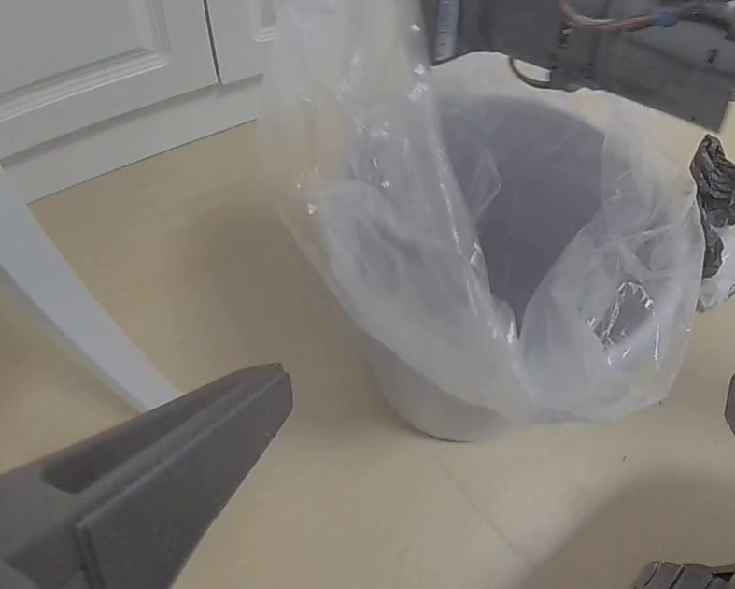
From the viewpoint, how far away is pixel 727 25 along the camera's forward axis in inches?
5.17

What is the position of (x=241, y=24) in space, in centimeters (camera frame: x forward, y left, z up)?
(50.3, 15.9, 29.3)

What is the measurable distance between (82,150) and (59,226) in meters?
0.093

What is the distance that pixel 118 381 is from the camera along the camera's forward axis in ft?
0.986

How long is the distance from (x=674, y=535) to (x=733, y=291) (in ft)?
0.932

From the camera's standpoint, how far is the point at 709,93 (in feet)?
0.475

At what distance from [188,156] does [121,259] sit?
0.528ft

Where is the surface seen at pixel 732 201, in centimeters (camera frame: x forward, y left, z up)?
(40.5, -37.5, 7.6)

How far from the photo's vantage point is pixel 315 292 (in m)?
0.527

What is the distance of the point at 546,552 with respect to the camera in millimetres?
399

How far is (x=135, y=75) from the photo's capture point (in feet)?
1.629

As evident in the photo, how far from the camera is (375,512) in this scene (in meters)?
0.425

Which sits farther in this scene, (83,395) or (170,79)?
(170,79)

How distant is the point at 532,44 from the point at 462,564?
0.402 m

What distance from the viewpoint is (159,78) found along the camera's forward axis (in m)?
0.513

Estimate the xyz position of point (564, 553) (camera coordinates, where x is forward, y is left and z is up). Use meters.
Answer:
(0.395, -0.154, -0.235)

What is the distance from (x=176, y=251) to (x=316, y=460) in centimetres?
27.0

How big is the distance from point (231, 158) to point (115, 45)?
7.98 inches

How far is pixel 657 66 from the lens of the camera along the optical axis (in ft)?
0.498

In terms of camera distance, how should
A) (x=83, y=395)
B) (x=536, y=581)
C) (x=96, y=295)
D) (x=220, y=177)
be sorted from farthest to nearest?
(x=220, y=177) → (x=96, y=295) → (x=83, y=395) → (x=536, y=581)

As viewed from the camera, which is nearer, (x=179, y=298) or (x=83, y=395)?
(x=83, y=395)

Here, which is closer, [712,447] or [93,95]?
[712,447]

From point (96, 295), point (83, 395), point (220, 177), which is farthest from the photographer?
point (220, 177)
